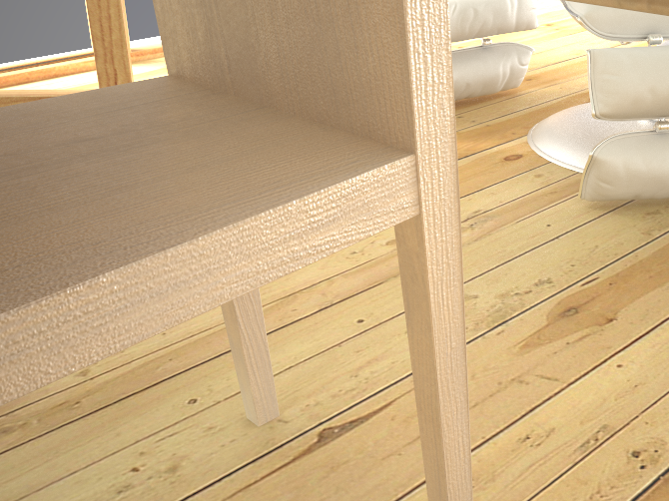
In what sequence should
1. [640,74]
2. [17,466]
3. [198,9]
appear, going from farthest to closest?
1. [640,74]
2. [17,466]
3. [198,9]

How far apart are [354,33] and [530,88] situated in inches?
73.2

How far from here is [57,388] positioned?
119cm

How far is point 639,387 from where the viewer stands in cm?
111

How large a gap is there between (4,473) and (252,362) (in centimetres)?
30

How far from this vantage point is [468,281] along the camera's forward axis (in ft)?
4.56

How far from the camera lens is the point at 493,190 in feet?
5.69

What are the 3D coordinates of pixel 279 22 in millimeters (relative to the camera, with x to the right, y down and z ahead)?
(-45, -184, 708)

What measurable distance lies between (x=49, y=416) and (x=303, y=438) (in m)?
0.32

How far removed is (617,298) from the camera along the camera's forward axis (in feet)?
4.33

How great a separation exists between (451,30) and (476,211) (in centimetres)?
64

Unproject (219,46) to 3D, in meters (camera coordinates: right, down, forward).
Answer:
(-0.10, -0.18, 0.79)

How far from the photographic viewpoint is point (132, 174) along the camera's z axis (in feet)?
2.07

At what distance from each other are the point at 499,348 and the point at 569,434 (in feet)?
0.65

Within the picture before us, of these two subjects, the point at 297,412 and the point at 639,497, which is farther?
the point at 297,412

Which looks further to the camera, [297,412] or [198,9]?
[297,412]

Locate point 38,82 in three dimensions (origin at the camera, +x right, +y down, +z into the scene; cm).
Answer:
(-72, -41, 217)

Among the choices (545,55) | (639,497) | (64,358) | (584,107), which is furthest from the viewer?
(545,55)

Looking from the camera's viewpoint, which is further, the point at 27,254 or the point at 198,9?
the point at 198,9

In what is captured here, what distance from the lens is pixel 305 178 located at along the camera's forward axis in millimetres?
609

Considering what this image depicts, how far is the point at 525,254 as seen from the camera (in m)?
1.47

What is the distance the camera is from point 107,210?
573 millimetres

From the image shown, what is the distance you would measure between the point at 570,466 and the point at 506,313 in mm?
342
